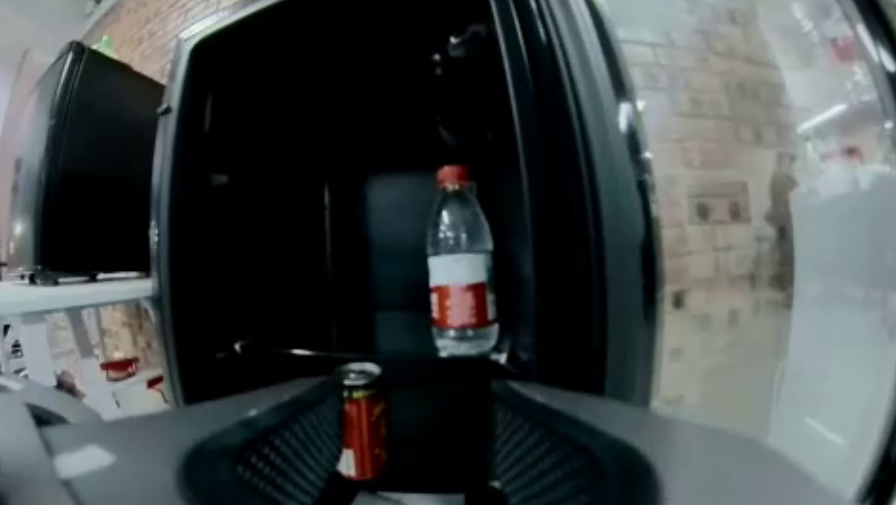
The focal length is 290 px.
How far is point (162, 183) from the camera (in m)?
0.23
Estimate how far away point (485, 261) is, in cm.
24.8
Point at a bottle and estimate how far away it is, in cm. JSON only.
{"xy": [464, 317], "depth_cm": 24.2}
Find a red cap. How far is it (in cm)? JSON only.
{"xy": [454, 173], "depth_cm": 26.8}
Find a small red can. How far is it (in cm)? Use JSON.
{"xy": [365, 407], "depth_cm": 25.4}
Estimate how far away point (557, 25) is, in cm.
10.3
